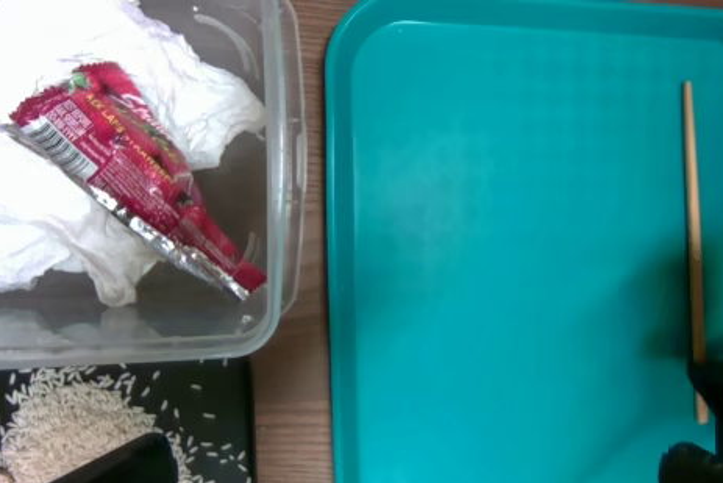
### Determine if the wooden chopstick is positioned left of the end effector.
no

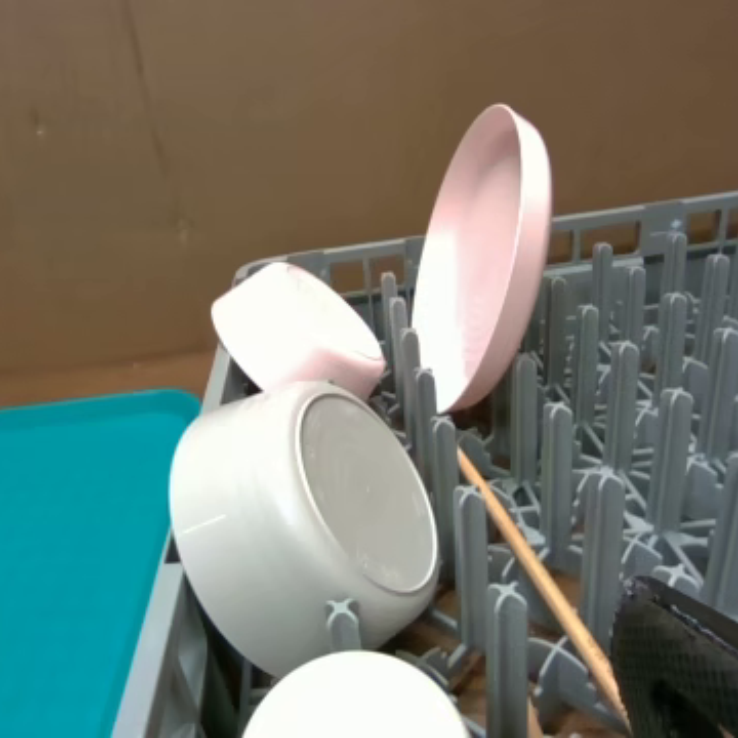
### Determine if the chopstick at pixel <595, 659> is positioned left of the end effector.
no

